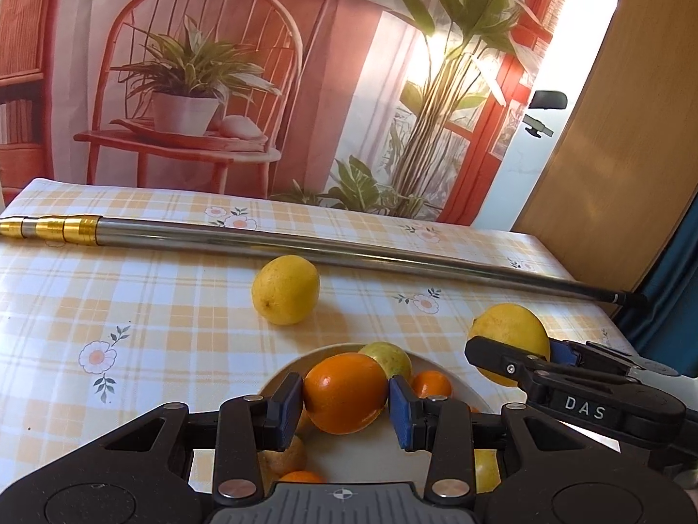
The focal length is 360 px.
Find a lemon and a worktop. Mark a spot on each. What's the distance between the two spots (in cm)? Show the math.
Lemon: pixel (286, 290), depth ≈ 27.8 cm
Worktop: pixel (108, 297), depth ≈ 26.7 cm
Gap across the image ≈ 15.9 cm
Depth gap = 27.8 - 26.7 = 1.1 cm
Total distance = √(gap across the image² + depth gap²) = √(15.9² + 1.1²) = 15.9 cm
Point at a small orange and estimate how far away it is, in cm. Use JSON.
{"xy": [432, 384], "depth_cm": 25.5}
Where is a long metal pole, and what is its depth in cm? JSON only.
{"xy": [302, 244], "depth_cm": 36.1}
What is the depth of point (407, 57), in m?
0.592
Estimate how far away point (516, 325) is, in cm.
21.7
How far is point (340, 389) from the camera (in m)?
0.132
